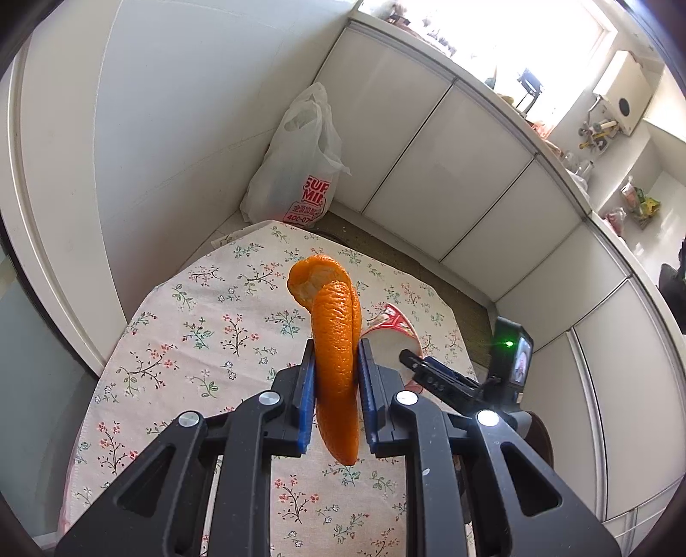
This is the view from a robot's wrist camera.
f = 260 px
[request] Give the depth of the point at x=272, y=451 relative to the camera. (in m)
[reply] About 0.064 m
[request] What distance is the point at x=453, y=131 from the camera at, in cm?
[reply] About 71.9 cm
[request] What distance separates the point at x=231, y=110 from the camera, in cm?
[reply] About 41.8 cm
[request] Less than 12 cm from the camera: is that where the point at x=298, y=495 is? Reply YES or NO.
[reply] NO
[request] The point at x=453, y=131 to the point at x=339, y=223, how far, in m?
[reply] About 0.567 m
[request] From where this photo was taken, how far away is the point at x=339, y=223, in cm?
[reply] About 103.8 cm
